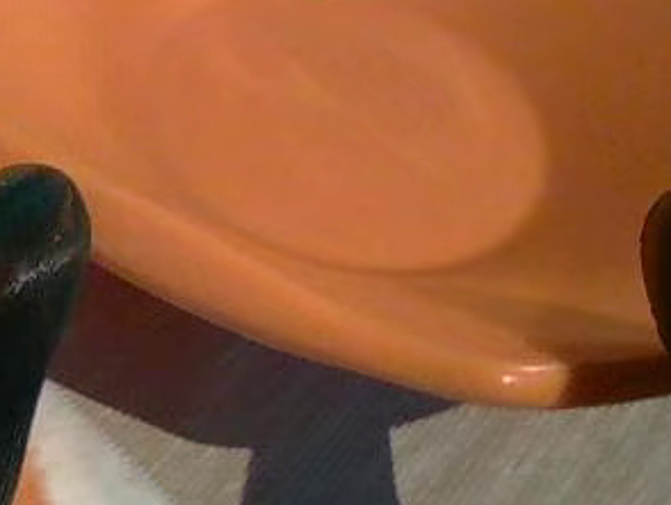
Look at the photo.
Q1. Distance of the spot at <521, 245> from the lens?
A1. 194mm

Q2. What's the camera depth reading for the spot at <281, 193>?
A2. 191mm

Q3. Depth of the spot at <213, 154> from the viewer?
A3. 192mm

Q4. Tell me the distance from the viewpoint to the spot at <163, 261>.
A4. 112mm

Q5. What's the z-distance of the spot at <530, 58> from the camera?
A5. 226mm

